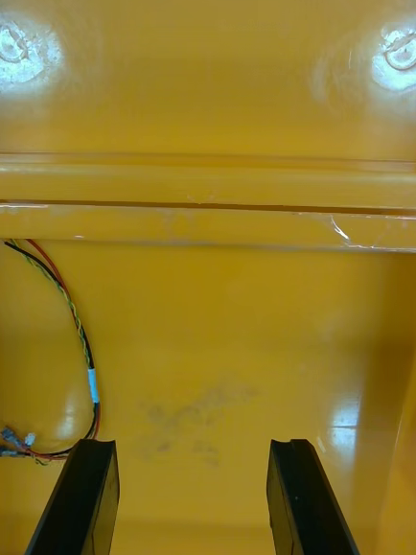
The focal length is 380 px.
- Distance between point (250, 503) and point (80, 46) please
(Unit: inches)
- 12.6 in
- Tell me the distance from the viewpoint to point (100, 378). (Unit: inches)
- 9.9 in
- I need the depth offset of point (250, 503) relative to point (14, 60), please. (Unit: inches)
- 3.6 in
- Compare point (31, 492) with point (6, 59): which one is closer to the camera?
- Point (6, 59)
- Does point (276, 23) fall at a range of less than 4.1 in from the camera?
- No
